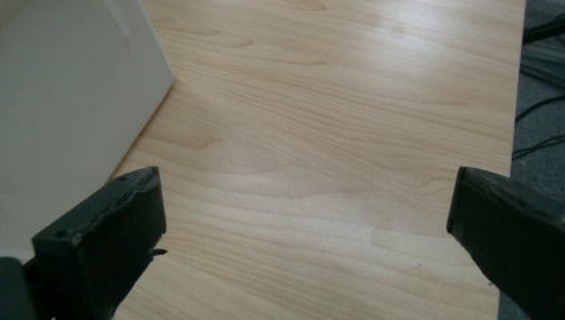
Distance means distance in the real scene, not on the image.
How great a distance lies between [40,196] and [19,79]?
0.205 ft

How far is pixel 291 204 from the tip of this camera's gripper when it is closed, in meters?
0.079

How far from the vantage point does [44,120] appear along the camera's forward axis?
13.8 cm

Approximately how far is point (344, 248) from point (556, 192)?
1036mm

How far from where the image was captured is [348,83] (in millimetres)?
228

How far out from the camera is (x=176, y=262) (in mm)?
175

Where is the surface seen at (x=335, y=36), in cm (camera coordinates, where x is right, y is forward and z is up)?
(4.6, 24.9, 10.6)

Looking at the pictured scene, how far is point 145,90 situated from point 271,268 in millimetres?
145

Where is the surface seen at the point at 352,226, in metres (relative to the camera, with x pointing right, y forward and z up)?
(0.044, 0.182, -0.042)

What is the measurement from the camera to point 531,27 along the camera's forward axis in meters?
1.130

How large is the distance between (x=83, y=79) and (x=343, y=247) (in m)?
0.172

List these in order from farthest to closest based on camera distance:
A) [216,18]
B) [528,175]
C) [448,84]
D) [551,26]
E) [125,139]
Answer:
[551,26] → [528,175] → [216,18] → [448,84] → [125,139]

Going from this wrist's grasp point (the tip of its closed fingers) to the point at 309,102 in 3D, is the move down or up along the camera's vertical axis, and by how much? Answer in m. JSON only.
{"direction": "up", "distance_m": 0.051}

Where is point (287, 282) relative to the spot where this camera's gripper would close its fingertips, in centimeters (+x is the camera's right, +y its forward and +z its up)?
(-0.6, 5.7, -6.5)

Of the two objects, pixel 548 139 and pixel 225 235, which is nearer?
pixel 225 235

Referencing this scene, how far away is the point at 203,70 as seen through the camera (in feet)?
0.776

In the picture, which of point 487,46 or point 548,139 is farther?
point 548,139

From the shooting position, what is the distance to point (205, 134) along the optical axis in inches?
8.33

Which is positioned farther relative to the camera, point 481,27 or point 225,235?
point 481,27

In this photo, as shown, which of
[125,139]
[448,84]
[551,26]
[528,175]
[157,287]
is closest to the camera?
[157,287]

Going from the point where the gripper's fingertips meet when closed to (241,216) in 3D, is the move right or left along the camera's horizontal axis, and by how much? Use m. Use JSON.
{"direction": "left", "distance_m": 0.035}

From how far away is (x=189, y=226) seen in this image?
0.184 m

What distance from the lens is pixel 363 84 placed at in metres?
0.227

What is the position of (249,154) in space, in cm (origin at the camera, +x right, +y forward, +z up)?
(-2.3, 20.4, 0.4)

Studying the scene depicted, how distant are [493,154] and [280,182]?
0.492 feet

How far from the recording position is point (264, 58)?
0.241m

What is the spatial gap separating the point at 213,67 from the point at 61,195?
140 mm
